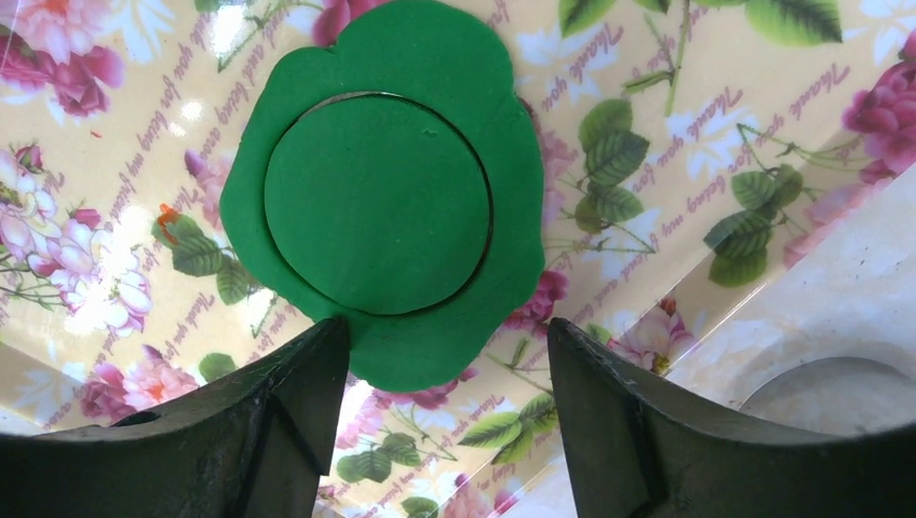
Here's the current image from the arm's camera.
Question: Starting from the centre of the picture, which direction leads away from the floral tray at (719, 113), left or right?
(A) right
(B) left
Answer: B

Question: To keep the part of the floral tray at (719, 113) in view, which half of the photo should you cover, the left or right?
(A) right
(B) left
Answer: B

